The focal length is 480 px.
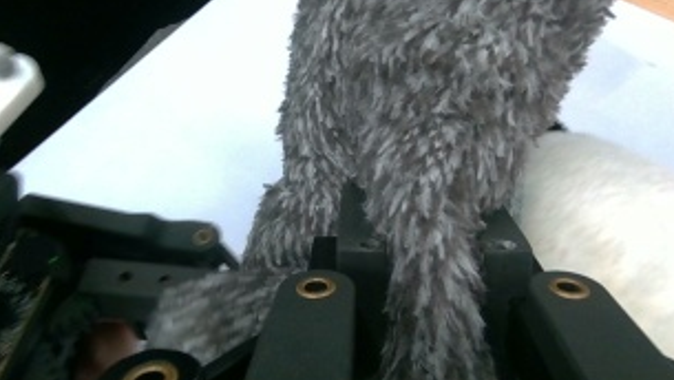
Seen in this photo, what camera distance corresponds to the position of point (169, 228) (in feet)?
0.483

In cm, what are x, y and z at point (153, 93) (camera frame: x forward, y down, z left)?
(40.9, -8.0, 15.1)

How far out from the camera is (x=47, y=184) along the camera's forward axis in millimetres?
401

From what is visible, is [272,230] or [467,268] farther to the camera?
[272,230]

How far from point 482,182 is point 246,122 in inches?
11.93

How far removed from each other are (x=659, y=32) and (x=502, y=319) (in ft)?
1.004

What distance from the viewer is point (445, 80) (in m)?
0.081

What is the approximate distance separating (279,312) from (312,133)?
4.3 centimetres

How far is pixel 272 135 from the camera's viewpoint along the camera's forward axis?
35.4cm

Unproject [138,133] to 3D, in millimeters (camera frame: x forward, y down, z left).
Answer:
(397, -45, 158)

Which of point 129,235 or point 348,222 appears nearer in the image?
point 348,222

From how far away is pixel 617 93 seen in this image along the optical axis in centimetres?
28.2

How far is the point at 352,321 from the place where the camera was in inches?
2.57

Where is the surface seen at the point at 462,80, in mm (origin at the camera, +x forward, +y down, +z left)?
(80, -19, -22)

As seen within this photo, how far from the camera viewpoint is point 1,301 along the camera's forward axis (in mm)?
120

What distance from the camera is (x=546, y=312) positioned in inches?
2.56

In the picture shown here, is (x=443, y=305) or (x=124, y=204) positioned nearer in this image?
(x=443, y=305)

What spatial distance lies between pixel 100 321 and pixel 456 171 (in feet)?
0.357

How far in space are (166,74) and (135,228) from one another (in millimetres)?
304

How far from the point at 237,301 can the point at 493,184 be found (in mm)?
52

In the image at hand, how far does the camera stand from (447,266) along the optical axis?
0.246 feet

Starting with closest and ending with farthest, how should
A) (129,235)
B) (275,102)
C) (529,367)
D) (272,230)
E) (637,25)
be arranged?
(529,367) → (272,230) → (129,235) → (637,25) → (275,102)

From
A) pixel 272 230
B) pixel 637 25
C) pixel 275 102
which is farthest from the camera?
pixel 275 102
